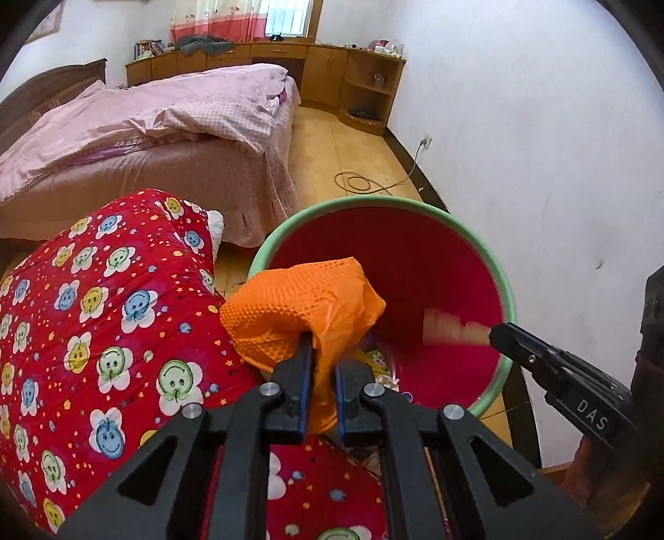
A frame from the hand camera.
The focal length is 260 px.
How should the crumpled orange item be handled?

Grip it gently so it doesn't tear.

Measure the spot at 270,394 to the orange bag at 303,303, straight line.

around 46 mm

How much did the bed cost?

The photo can't tell that.

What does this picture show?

In a bedroom with a bed and wooden cabinets, a gripper holds a crumpled orange item by a round tub with a red inside, beside a red fabric with smiling flowers.

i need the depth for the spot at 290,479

around 111 mm

